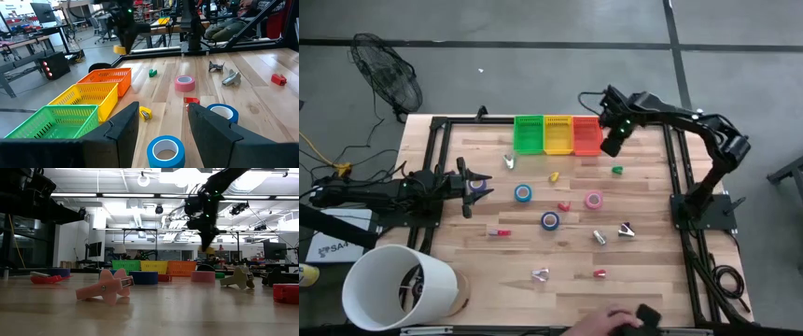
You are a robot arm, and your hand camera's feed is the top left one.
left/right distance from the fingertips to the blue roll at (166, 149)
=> right 18 mm
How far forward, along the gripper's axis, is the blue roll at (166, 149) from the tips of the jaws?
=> 114 mm
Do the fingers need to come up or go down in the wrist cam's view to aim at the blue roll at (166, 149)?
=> down
